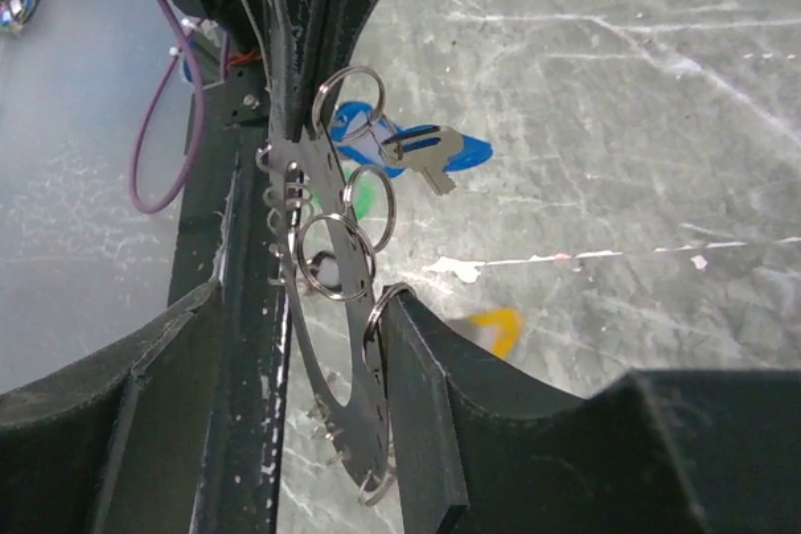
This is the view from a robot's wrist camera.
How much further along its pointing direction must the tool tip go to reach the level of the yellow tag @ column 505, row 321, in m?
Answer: 0.10
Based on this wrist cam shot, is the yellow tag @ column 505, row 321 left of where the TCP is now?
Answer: no
